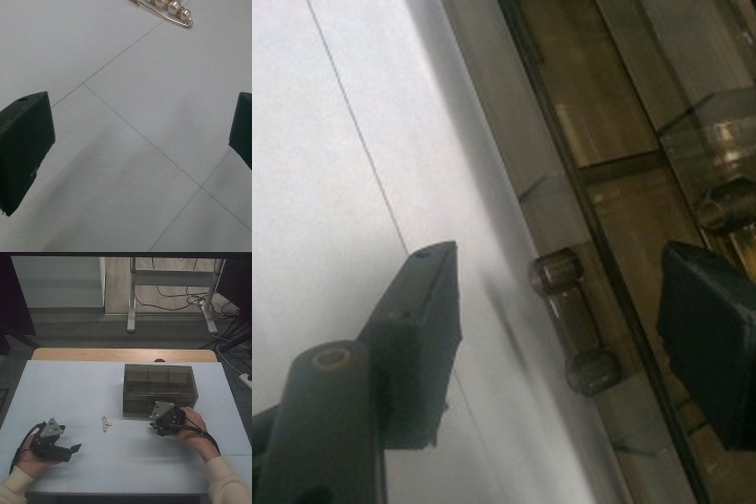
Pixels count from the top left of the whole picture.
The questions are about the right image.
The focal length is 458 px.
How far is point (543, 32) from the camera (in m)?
0.134
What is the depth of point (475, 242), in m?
0.126
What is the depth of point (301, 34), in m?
0.123
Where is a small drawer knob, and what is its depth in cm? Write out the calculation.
Position in the image: (569, 305)
Endpoints: (549, 255), (599, 388)
Apparent span = √((599 - 549)² + (388 - 255)²) = 142 px
True span ≈ 3.3 cm
Depth = focal length × true span / apparent span = 458 × 3.3 / 142 = 10.6 cm
